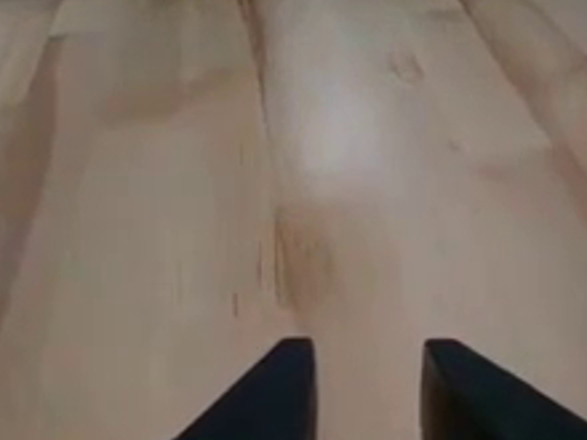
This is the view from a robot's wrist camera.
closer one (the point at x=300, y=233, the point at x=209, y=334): point at x=209, y=334
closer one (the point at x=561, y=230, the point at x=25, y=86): point at x=561, y=230
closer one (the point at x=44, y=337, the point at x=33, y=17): point at x=44, y=337
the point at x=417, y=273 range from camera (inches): 13.4
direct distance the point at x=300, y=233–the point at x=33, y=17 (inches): 14.3
